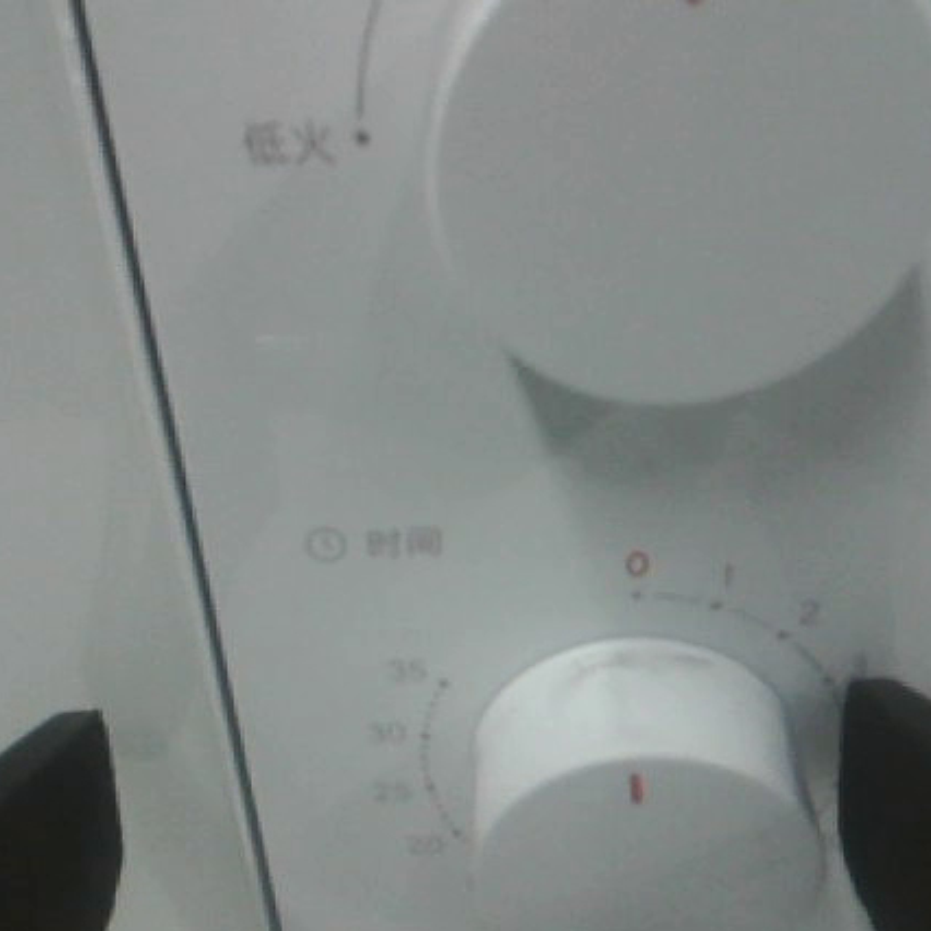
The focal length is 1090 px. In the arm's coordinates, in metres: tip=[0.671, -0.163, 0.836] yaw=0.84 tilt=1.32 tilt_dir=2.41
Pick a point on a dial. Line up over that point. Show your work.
Dial: at (680, 191)
Where the gripper would land: (467, 769)
Offset right in the image ≈ 0.014 m
Offset up in the image ≈ -0.005 m (measured parallel to the ground, though from here the point appears above the landing spot)
Image right, in the arm's axes = (cos(yaw), sin(yaw)) = (cos(0.84), sin(0.84)) = (0.667, 0.745)
Image up, in the arm's axes = (-sin(yaw), cos(yaw)) = (-0.745, 0.667)
Move = offset right × image right + offset up × image up = 0.014 × (0.667, 0.745) + (-0.005) × (-0.745, 0.667) = (0.013, 0.007) m
Target = tip + move = (0.671, -0.163) + (0.013, 0.007) = (0.684, -0.156) m
Length of the move = √(0.013² + 0.007²) = 0.015 m
Lined up already (within 0.02 m)? 0.015 < 0.02, so yes
